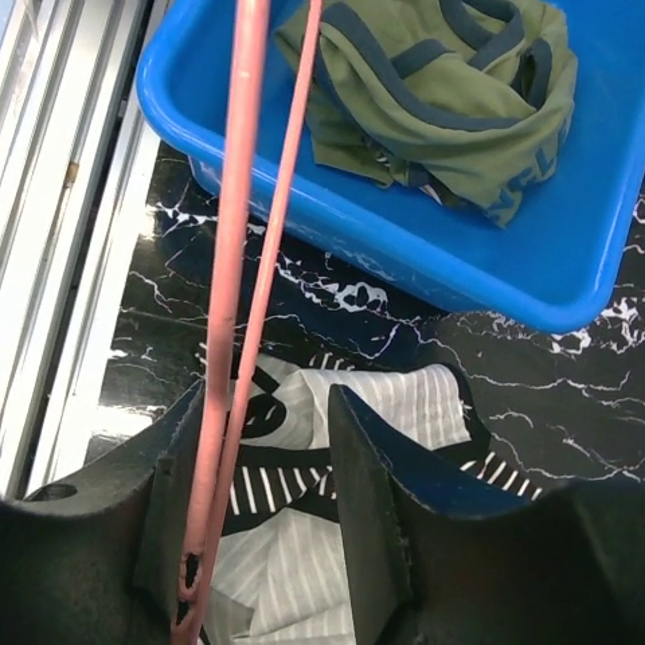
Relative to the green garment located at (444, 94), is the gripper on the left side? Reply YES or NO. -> YES.
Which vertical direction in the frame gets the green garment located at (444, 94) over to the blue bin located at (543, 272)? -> down
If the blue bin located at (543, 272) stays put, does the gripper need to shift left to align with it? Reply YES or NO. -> NO.
